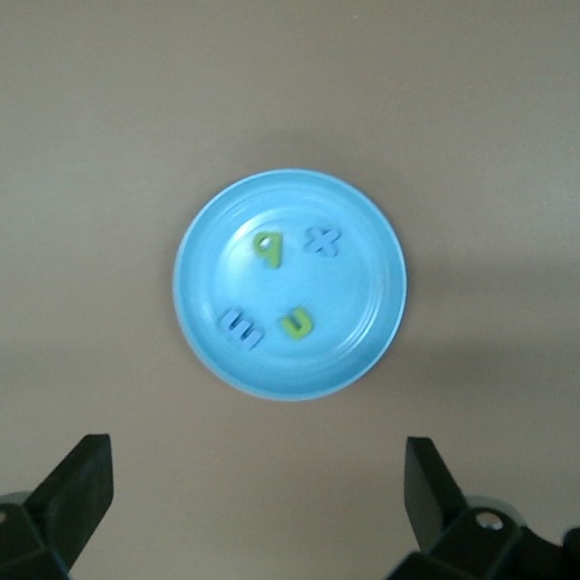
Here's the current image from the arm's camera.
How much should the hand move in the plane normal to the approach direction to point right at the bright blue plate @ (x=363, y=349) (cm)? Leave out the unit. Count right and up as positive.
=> (7.5, -2.6)
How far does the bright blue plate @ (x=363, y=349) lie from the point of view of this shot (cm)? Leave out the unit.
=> 44.3
